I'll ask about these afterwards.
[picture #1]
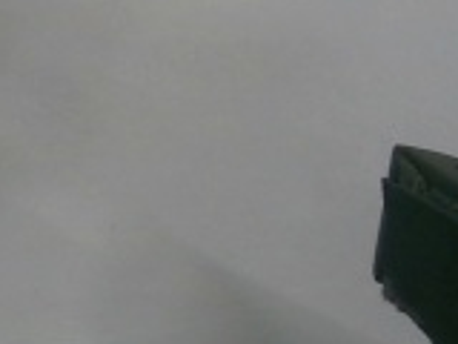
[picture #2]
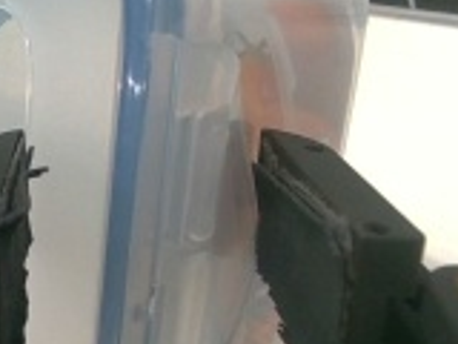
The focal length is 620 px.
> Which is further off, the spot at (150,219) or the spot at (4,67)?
The spot at (4,67)
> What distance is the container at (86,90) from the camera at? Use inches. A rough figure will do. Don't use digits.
Four inches
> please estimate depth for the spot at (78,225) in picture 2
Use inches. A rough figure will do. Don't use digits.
Four inches
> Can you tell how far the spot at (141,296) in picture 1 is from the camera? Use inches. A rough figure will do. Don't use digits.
Five inches
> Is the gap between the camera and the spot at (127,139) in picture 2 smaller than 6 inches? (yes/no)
Yes
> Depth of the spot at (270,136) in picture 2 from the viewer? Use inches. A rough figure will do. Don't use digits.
Four inches
